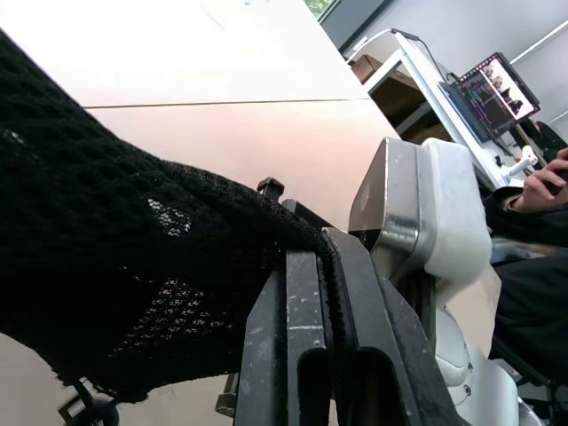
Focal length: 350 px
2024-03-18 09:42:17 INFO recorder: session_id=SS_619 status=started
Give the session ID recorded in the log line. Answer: SS_619
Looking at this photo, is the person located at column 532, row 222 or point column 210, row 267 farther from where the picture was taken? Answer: The person located at column 532, row 222 is farther.
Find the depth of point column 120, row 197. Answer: I'd estimate 63 mm.
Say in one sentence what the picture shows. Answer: A gripper is holding black mesh material over a light-coloured table, with a laptop on a desk in the background.
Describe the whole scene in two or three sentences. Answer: Dark gripper jaws hold a piece of black mesh fabric above a pale tabletop. To the right is a white and silver robotic-looking device, with part of a person dressed in dark clothing at the edge of the view. In the background, a laptop with its screen on sits on a white desk.
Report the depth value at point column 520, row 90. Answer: 1259 mm or so.
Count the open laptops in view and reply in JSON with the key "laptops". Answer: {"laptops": 1}
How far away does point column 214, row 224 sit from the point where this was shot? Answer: Estimated at 75 mm.
